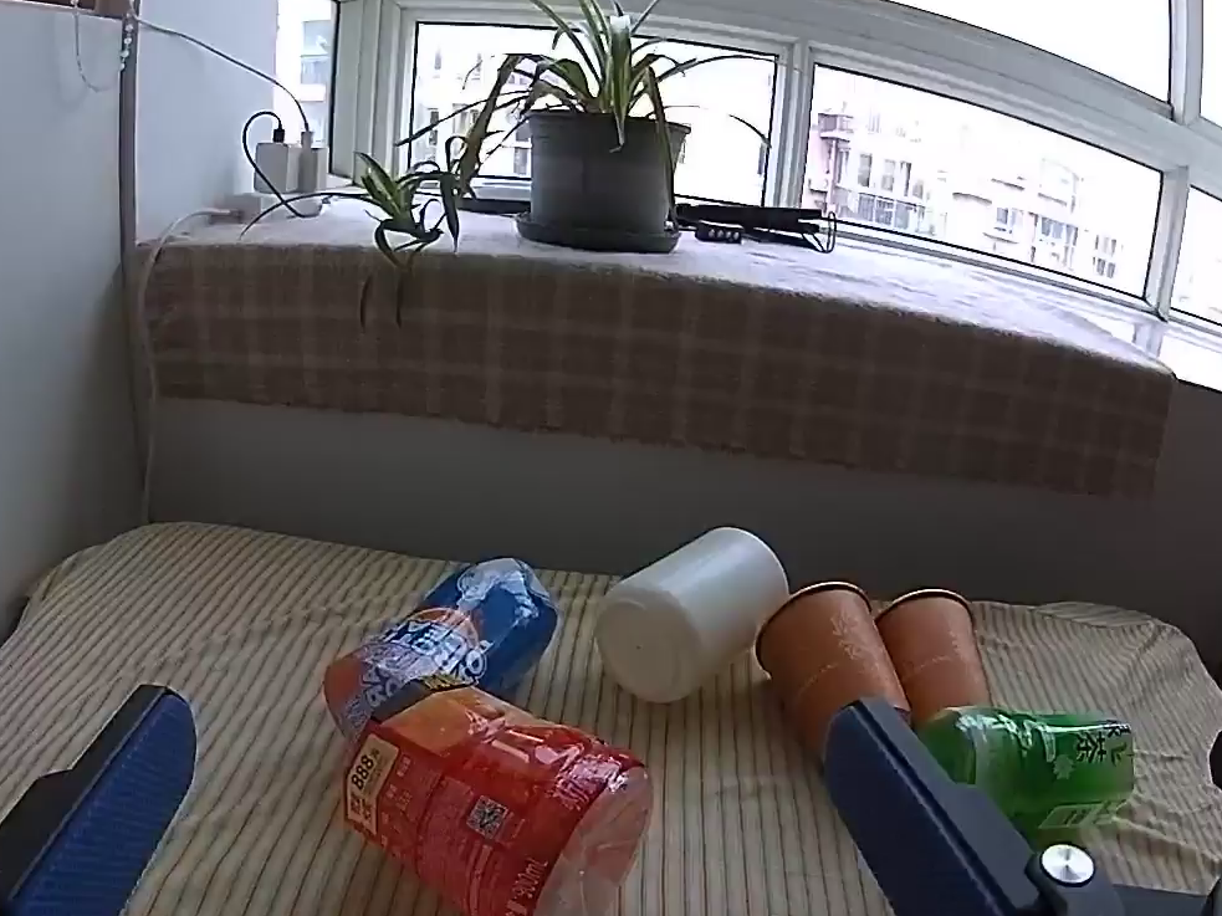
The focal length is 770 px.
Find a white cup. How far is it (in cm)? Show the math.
Position in the image: (694, 613)
Edge pixels: (661, 558), (722, 668)
Size in pixels = √((722 - 661)² + (668 - 558)²) = 126 px
Real size ≈ 6.6 cm
Distance from the camera = focal length × real size / size in pixels = 770 × 6.6 / 126 = 40.3 cm
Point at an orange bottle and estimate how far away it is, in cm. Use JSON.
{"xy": [501, 815], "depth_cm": 23.3}
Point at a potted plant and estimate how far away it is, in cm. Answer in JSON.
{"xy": [601, 157], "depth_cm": 59.0}
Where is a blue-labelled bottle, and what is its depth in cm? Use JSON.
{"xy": [451, 648], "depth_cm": 34.3}
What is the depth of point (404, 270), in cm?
55.0
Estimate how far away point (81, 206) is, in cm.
49.7
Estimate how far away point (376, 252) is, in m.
0.55
